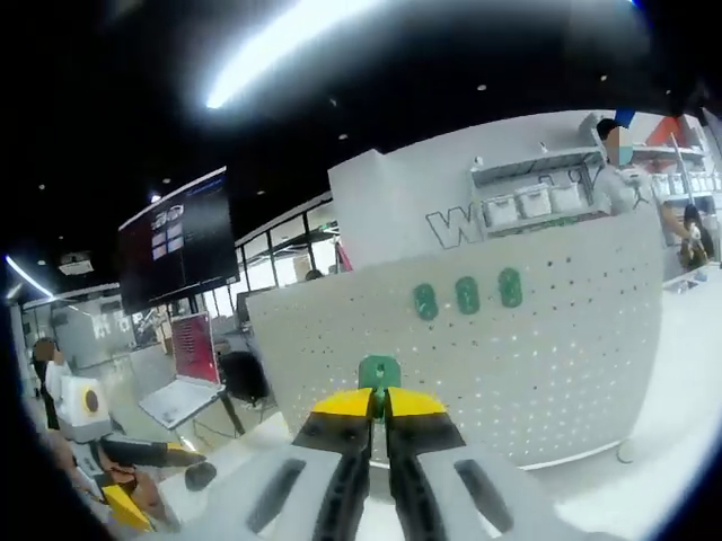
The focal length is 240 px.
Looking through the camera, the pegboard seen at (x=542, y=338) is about 225 millimetres away.
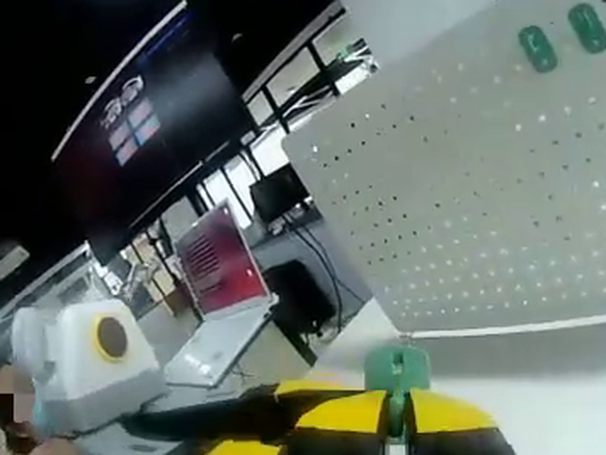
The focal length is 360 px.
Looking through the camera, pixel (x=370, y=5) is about 2544 millimetres away.
